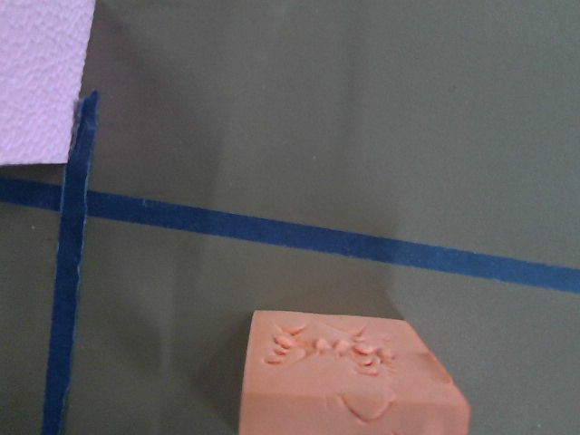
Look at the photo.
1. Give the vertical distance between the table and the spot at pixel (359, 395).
5.7 cm
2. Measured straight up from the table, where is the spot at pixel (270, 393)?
5.7 cm
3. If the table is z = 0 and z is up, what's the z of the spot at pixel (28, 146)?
2.9 cm
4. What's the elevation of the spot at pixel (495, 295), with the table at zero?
0.0 cm
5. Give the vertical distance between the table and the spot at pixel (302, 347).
3.1 cm
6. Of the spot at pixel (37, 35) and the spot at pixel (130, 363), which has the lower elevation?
the spot at pixel (130, 363)
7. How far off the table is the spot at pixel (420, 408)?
5.9 cm
